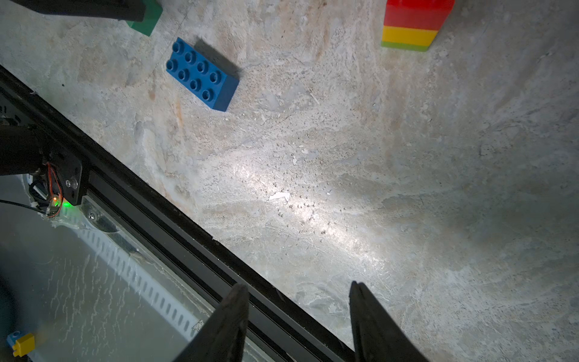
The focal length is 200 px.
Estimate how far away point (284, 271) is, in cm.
20.6
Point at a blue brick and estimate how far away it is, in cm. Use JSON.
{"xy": [208, 82], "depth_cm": 17.9}
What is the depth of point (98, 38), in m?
0.234
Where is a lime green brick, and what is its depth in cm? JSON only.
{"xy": [399, 46], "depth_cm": 14.4}
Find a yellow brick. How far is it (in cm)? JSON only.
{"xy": [417, 36], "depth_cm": 12.8}
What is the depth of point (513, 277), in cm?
14.9
